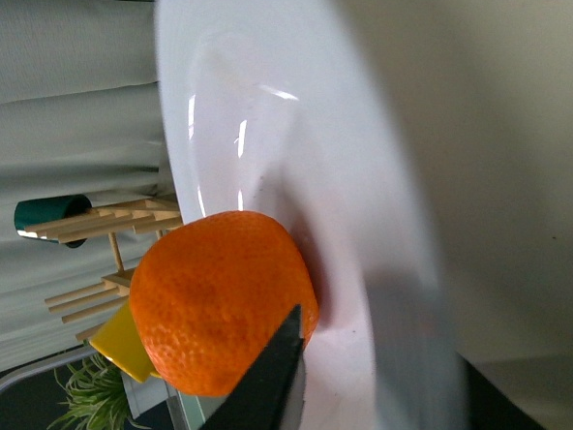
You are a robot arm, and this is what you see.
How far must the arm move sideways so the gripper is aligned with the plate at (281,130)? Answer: left by 1.9 centimetres
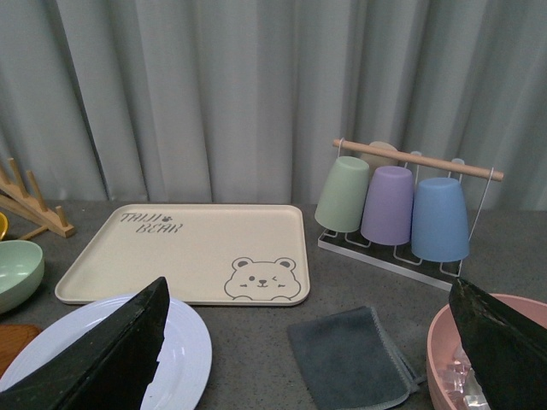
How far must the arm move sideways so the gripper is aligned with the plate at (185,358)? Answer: left by 11.1 centimetres
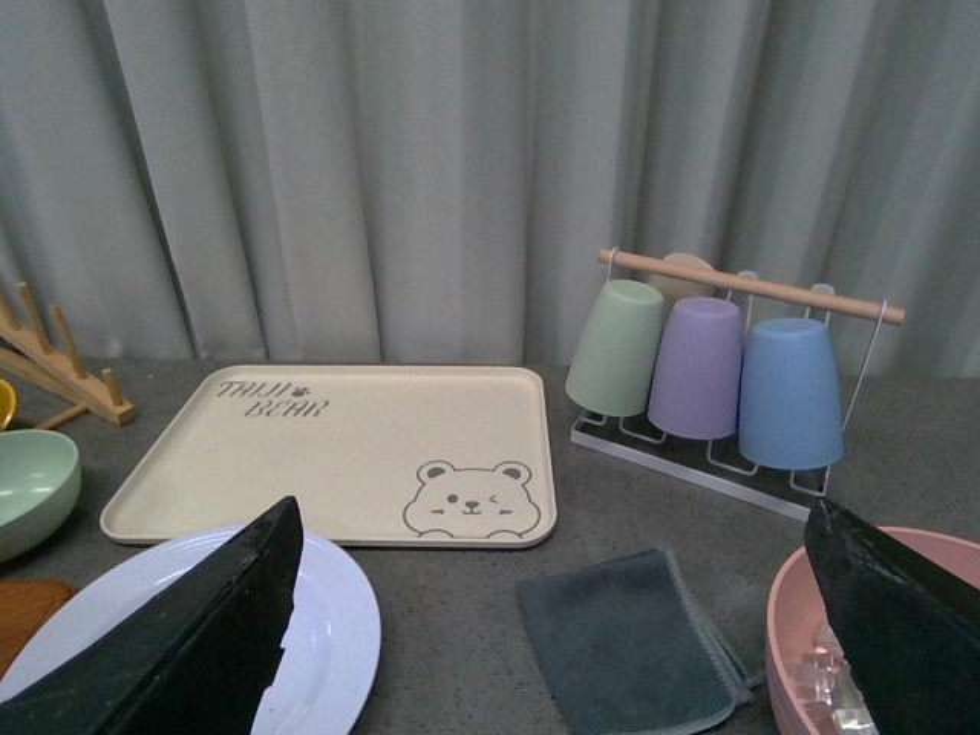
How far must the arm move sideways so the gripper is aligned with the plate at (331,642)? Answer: left by 11.1 centimetres
